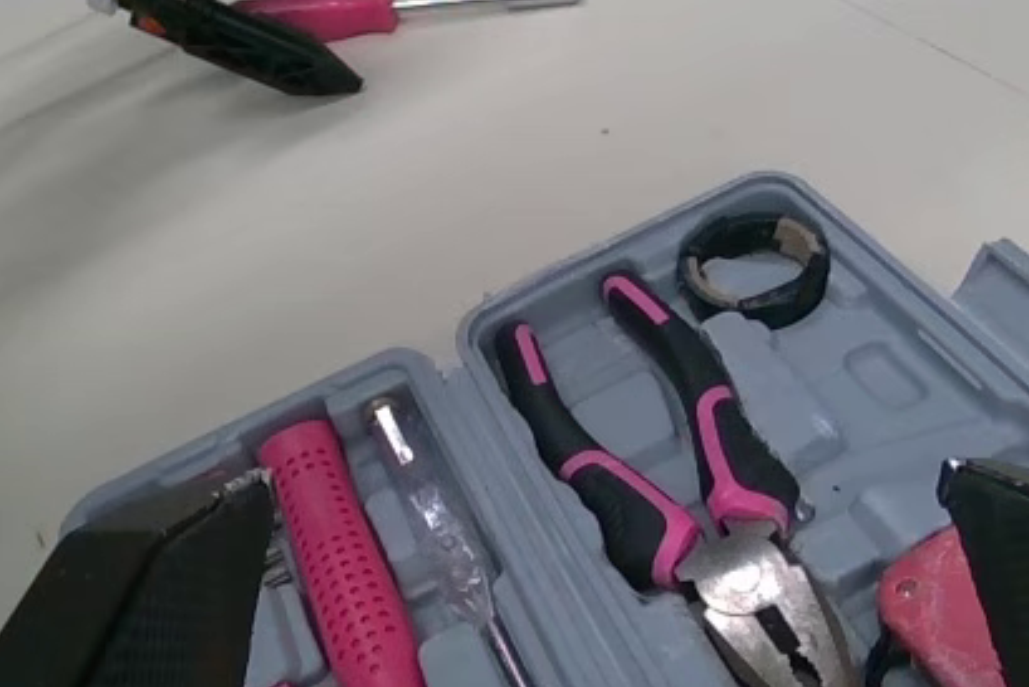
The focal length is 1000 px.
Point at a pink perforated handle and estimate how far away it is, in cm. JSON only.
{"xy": [353, 600], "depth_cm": 24.6}
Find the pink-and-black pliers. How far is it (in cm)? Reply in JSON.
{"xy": [768, 620], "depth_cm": 22.2}
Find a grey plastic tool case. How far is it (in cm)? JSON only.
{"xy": [891, 381], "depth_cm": 26.1}
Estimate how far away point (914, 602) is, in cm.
21.5
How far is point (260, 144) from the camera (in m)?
0.428
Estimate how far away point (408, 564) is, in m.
0.258
